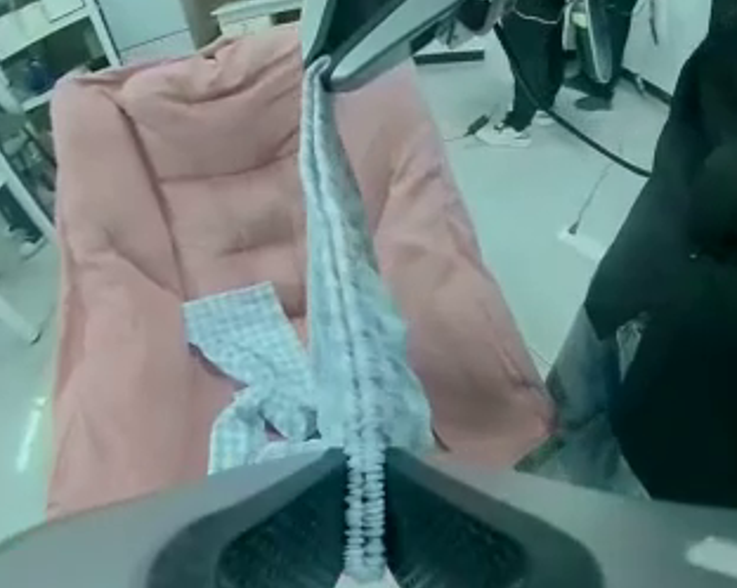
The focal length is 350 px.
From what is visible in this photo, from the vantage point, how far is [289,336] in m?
0.630

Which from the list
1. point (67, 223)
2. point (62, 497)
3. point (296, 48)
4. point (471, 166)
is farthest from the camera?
point (471, 166)

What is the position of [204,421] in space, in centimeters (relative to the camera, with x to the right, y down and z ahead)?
(-25.0, 19.9, 50.6)

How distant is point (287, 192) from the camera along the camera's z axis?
0.615m

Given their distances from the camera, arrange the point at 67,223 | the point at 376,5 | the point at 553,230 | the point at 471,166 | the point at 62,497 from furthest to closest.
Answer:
the point at 471,166
the point at 553,230
the point at 67,223
the point at 62,497
the point at 376,5

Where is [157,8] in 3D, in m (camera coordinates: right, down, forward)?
(-1.314, -1.766, 1.627)

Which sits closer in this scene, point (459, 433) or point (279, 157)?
point (459, 433)

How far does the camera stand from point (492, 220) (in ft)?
4.669

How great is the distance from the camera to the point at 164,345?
50.3 centimetres

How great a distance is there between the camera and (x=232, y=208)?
0.613 m

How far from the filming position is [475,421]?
0.374m

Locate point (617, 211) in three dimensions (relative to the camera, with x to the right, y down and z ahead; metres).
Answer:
(1.128, -0.360, 1.407)

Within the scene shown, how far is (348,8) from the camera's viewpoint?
0.198m

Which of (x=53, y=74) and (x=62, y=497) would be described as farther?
(x=53, y=74)

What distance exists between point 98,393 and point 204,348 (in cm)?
19.9

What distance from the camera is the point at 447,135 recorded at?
188.4 cm

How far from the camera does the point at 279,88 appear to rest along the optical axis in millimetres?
539

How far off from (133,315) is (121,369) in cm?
9.2

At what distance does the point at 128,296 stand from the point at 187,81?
367mm

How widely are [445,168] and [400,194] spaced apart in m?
0.082

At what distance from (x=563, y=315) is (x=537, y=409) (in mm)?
892

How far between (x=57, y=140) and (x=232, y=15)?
6.815ft
